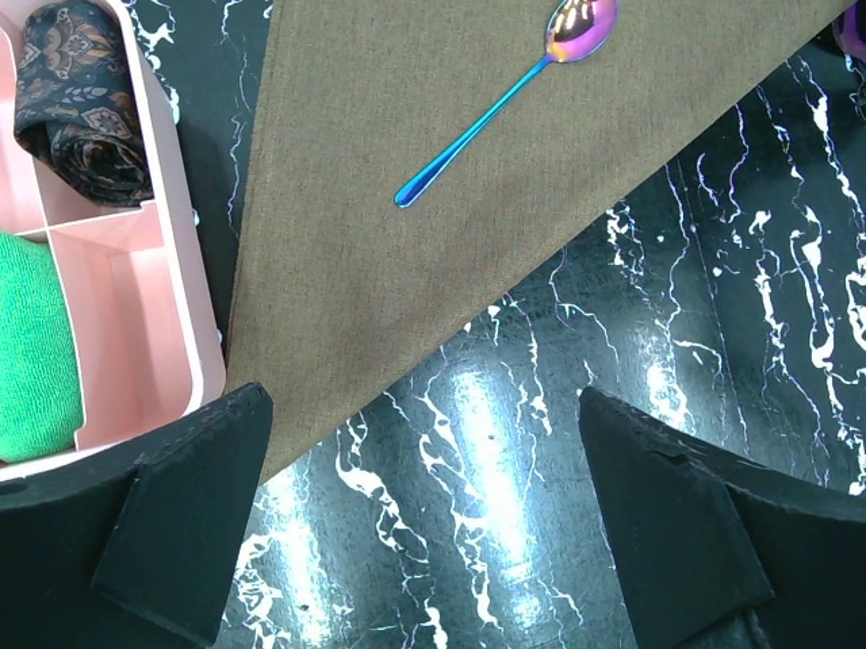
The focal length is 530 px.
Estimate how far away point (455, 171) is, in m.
0.361
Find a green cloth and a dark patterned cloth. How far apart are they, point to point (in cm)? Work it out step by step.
Green cloth: at (27, 340), depth: about 24.8 cm
Dark patterned cloth: at (81, 81), depth: about 25.2 cm
Gap across the image: about 12.7 cm
Depth gap = 25.2 - 24.8 = 0.4 cm
Straight-line distance = sqrt(gap across the image^2 + depth gap^2) = sqrt(12.7^2 + 0.4^2) = 12.7 cm
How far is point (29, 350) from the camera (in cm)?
24.8
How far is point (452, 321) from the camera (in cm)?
34.8
